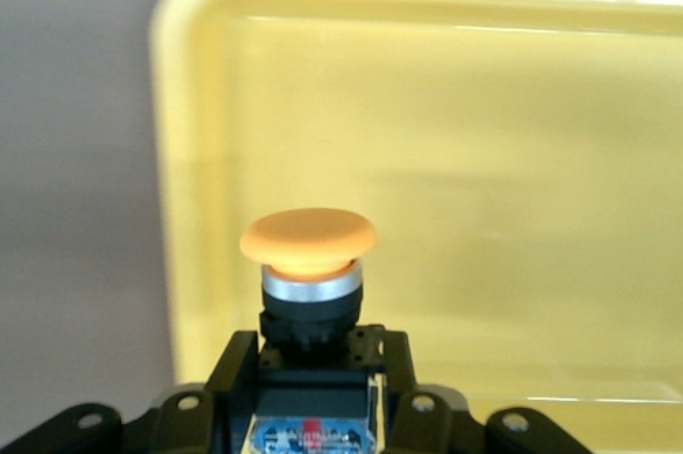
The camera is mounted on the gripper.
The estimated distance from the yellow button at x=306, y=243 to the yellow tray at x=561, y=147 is 18 cm.
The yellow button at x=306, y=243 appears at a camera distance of 15 cm.
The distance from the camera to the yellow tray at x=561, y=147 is 27 cm.
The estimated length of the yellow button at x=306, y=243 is 4 cm.
